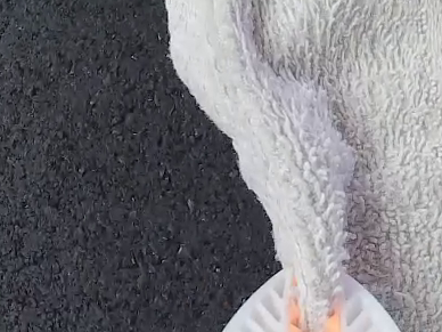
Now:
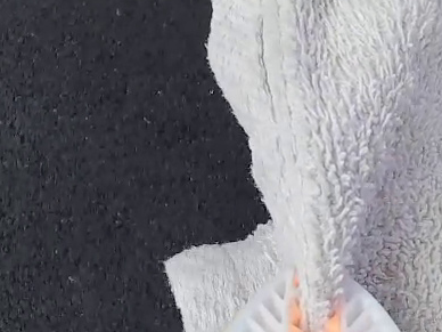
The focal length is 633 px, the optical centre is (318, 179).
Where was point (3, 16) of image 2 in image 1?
out of view
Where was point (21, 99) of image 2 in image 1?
out of view
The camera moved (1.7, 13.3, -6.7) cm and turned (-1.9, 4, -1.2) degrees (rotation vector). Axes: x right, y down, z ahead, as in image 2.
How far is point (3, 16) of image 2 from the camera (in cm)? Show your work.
Same point in image 1: out of view, so can't triangulate
Depth by eye ≈ 15.7 cm
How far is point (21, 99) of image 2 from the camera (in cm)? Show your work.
Same point in image 1: out of view, so can't triangulate
Depth by eye ≈ 15.3 cm
